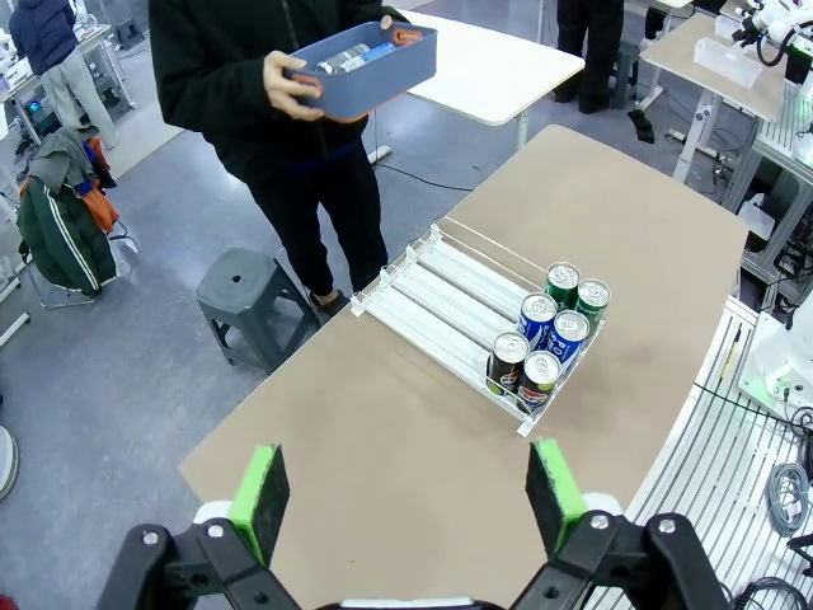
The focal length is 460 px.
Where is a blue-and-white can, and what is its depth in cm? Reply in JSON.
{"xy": [537, 311], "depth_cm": 63.0}
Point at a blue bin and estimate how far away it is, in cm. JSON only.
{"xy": [351, 94], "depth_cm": 71.6}
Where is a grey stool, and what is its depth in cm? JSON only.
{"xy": [241, 286], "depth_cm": 148.3}
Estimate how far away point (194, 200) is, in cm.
241.3
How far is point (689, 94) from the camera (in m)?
2.888
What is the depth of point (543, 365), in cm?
60.0
